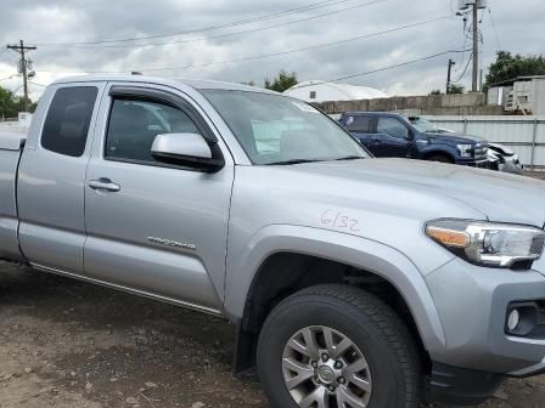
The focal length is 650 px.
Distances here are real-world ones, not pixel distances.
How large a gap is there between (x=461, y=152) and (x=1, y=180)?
11683 mm

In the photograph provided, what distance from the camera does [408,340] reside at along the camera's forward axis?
2909 millimetres

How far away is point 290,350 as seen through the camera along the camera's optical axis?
3154mm

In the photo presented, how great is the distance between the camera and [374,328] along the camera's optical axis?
287 cm

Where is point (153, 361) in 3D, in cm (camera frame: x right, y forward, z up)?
(-79, 421, -104)

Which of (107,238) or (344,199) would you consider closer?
(344,199)

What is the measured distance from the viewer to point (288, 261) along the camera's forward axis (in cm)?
333

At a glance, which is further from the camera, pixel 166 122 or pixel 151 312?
pixel 151 312

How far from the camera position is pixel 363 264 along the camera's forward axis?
288 cm

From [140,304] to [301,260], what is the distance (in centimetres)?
245

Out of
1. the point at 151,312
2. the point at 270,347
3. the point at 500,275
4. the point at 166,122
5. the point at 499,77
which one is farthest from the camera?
the point at 499,77

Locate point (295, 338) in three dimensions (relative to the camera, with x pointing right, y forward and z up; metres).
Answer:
(0.11, 3.13, -0.65)

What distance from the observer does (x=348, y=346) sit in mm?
2960

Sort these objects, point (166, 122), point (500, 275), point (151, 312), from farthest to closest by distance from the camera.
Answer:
point (151, 312) > point (166, 122) > point (500, 275)

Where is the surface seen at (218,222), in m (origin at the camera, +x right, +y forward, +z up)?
(-0.29, 3.40, -0.10)

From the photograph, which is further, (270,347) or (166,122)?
(166,122)

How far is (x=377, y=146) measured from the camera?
1554cm

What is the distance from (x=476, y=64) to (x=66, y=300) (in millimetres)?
32307

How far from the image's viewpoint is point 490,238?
8.88ft

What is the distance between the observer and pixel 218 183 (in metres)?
3.43

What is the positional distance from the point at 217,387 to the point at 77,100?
2.10 m

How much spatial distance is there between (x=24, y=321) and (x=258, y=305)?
245cm

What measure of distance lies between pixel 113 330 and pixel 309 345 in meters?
2.18
